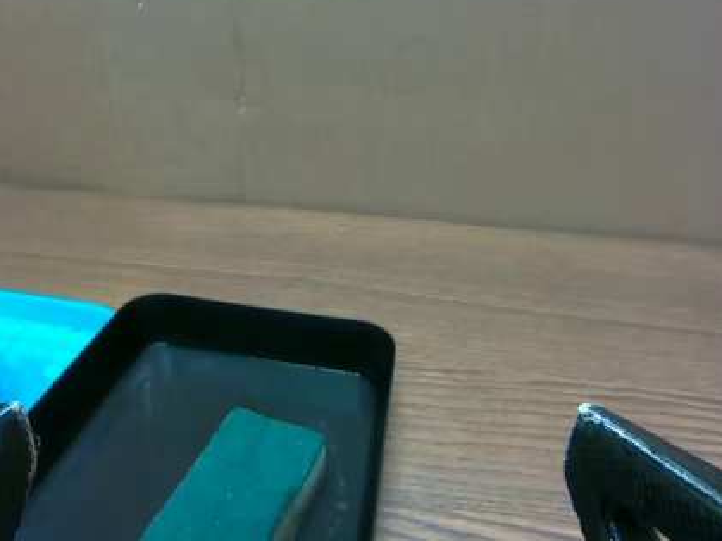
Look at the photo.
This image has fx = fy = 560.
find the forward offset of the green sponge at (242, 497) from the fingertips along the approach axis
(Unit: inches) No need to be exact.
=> approximately 4 inches
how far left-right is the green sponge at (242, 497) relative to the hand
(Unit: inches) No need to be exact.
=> 1 inch left
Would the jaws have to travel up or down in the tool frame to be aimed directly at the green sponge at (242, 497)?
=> down
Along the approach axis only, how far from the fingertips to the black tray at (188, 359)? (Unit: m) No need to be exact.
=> approximately 0.25 meters
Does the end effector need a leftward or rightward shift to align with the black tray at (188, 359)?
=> left
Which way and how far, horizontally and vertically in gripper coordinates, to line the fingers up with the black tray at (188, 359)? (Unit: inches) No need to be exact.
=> left 3 inches / down 7 inches
